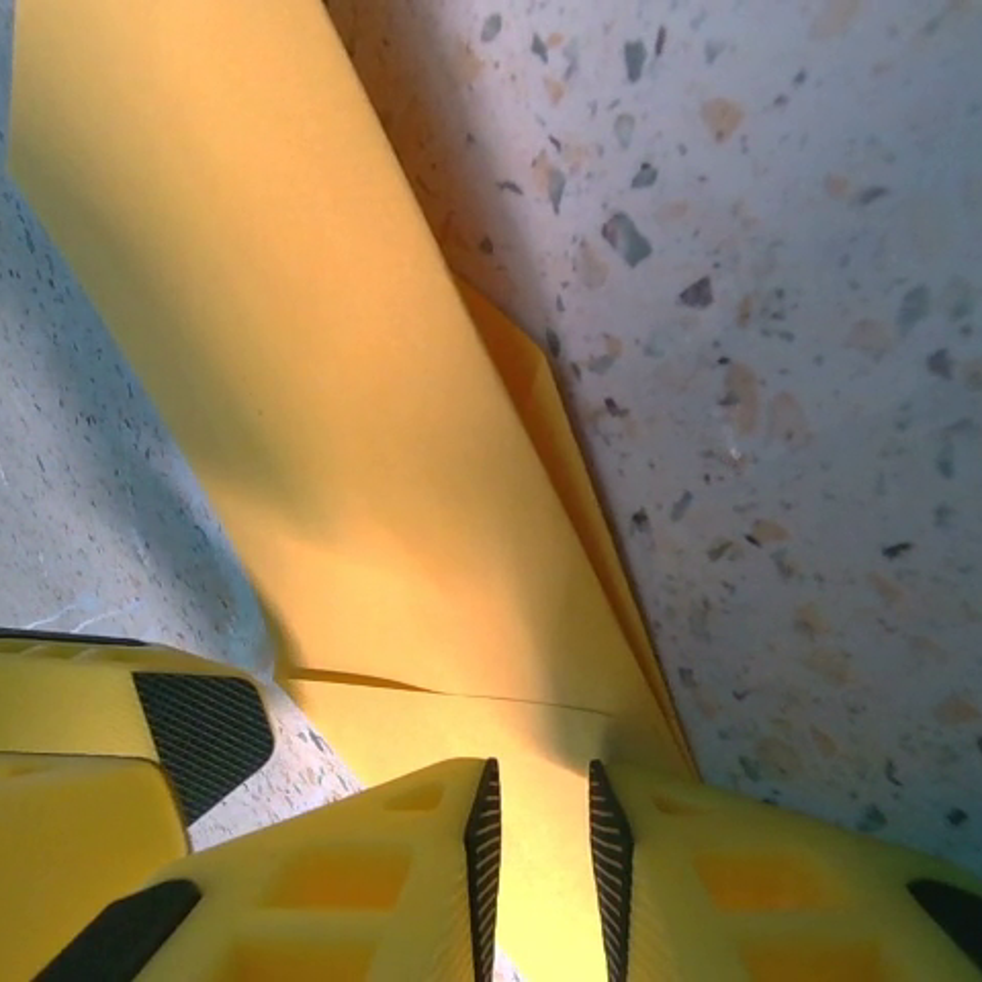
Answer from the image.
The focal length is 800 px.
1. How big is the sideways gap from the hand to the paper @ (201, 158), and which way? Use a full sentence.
Measured sideways from the fingers, the position of the paper @ (201, 158) is 1.8 in left.
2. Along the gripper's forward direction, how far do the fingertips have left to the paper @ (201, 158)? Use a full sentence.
Counting only the direction the gripper points, the paper @ (201, 158) is ahead of the jaw tips by 1.6 in.
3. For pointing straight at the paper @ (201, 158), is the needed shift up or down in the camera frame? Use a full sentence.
Aiming the end effector at the paper @ (201, 158) requires, in the camera image, a move up.
